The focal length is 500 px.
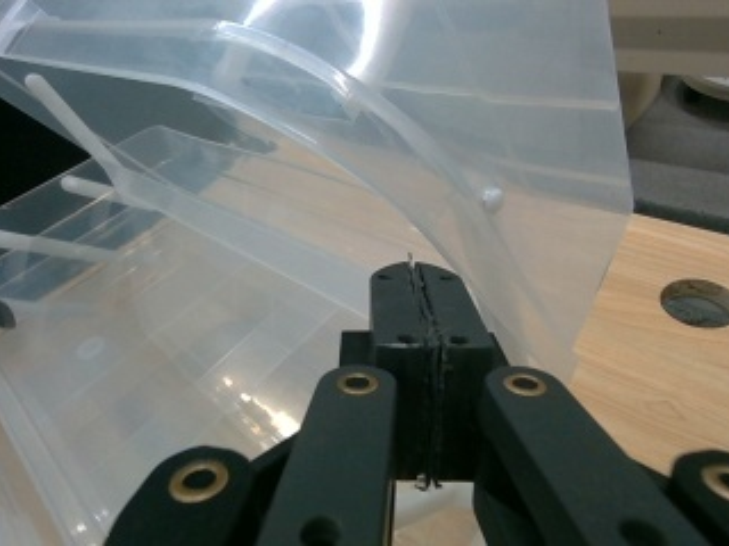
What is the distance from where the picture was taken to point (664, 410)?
0.297 metres

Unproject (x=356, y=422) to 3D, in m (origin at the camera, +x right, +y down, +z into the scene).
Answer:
(-0.001, 0.019, 0.063)

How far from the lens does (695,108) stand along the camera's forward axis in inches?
63.66

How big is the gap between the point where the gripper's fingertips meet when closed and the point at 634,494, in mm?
67

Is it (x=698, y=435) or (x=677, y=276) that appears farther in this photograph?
(x=677, y=276)

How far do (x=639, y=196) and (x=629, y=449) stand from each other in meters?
1.270

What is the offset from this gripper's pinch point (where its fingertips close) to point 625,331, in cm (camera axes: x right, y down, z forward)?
(17.5, 3.5, 23.5)

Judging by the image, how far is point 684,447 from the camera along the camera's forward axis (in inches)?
10.97

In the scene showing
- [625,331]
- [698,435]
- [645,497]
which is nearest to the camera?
[645,497]

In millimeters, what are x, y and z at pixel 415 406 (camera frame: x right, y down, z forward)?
(8, 22, 81)

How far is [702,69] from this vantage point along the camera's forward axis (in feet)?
3.729

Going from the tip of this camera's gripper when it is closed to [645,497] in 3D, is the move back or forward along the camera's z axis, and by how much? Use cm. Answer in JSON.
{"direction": "back", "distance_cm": 6.3}

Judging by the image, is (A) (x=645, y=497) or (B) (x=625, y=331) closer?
(A) (x=645, y=497)

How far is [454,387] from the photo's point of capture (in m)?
0.080

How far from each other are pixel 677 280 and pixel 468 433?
14.35 inches

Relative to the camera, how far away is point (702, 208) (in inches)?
49.88

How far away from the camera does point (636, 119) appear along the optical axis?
1648 millimetres

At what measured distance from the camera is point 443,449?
3.19 inches

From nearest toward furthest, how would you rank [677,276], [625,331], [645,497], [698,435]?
[645,497], [698,435], [625,331], [677,276]

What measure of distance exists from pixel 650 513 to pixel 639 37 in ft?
4.738

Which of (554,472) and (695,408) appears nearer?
(554,472)

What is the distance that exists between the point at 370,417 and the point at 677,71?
143.6 cm

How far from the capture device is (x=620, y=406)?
30.6 cm

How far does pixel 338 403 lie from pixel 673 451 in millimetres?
289

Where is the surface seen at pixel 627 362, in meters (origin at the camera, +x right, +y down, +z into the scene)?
(0.176, 0.060, 0.327)

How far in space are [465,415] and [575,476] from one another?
2.9cm
